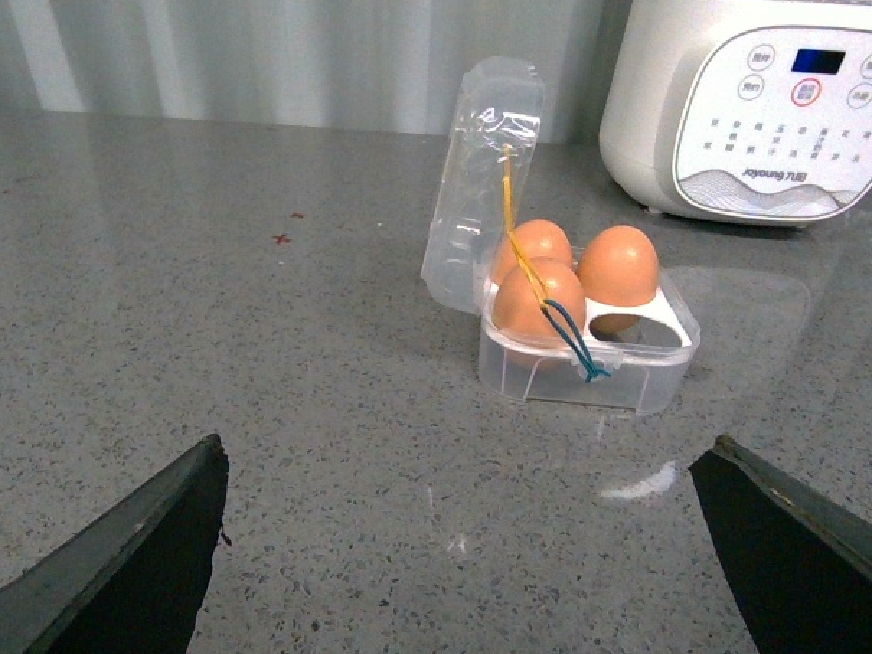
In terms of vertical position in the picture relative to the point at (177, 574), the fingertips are further up.
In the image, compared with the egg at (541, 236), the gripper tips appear lower.
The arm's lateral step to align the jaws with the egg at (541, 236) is 2 inches to the right.
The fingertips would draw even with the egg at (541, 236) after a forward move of 8 inches.
